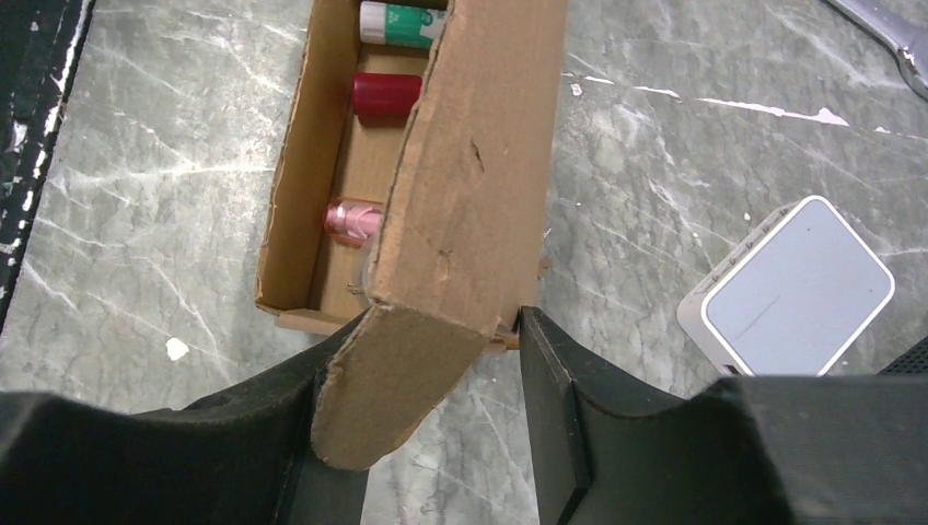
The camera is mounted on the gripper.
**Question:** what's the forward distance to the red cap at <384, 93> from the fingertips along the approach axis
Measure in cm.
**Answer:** 13 cm

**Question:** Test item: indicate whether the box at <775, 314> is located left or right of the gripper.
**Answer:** right

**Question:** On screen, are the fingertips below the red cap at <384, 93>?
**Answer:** yes

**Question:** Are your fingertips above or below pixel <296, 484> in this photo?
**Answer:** above

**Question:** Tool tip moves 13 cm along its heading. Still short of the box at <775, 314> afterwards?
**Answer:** no

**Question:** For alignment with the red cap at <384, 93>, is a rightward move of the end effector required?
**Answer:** no

